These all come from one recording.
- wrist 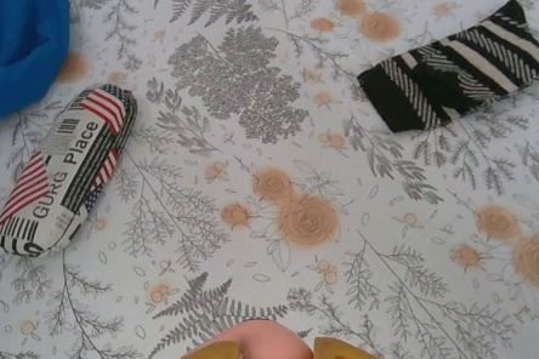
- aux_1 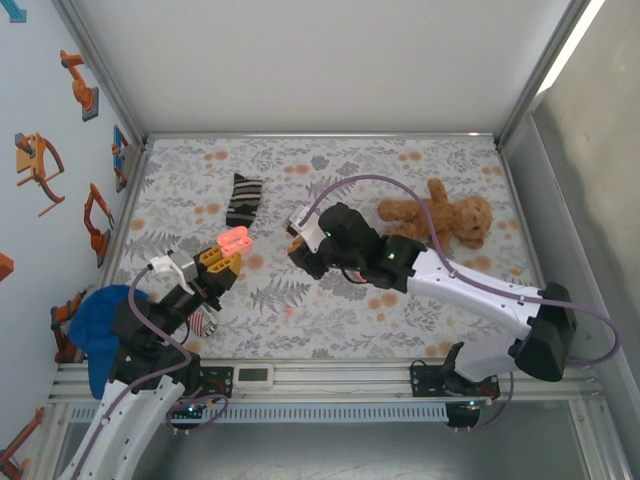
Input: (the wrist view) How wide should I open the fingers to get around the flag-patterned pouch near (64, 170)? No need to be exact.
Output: 0.06 metres
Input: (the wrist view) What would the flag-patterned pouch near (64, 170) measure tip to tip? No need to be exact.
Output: 0.16 metres
